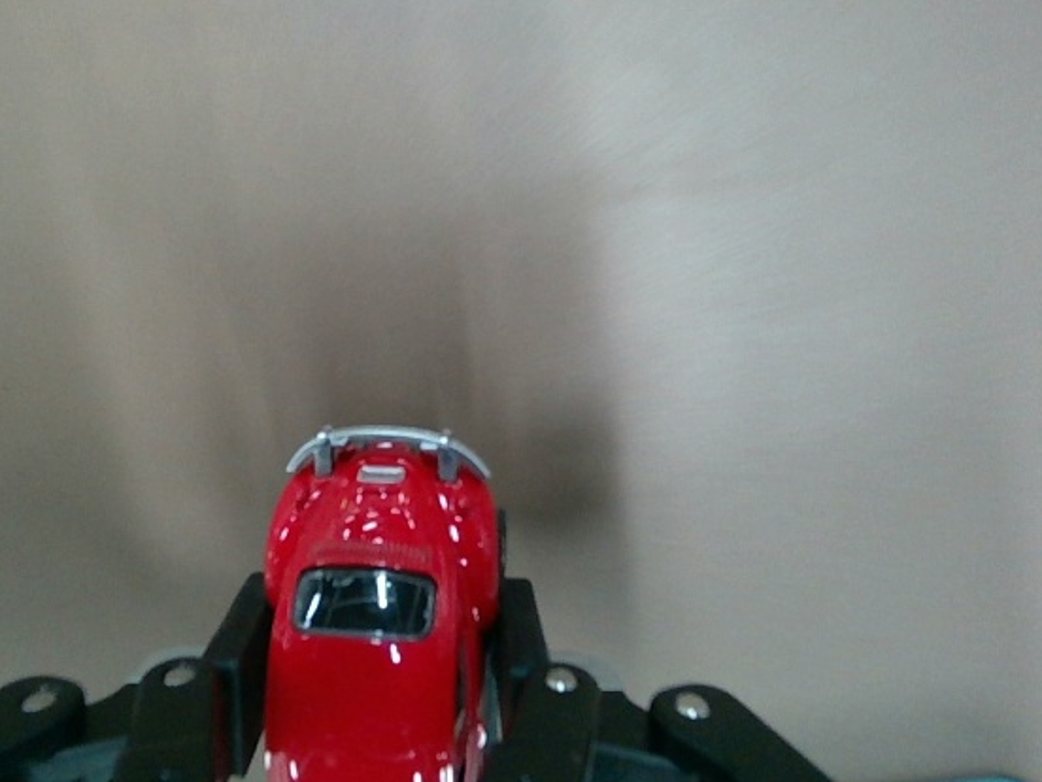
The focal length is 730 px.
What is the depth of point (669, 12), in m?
0.18
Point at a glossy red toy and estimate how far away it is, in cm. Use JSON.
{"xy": [378, 624], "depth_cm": 12.0}
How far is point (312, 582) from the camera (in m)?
0.12
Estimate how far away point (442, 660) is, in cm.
12.0
